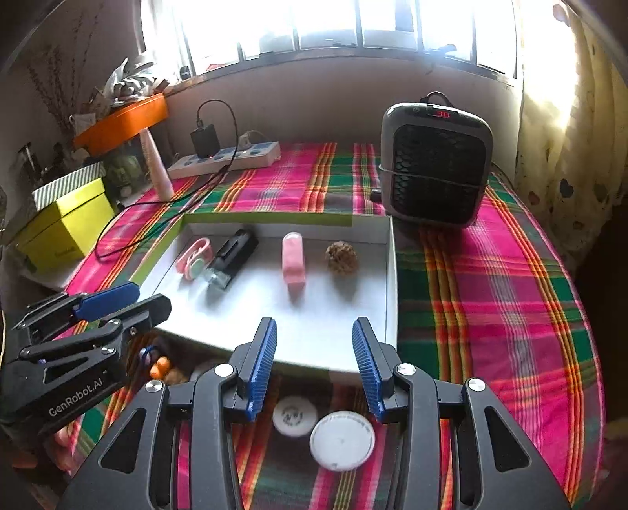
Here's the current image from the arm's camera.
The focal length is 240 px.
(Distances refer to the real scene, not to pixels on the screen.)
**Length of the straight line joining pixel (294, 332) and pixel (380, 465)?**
11.9 cm

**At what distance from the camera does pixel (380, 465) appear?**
10.7 cm

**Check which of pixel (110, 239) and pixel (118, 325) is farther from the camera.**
Pixel (110, 239)

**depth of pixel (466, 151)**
17.3 cm

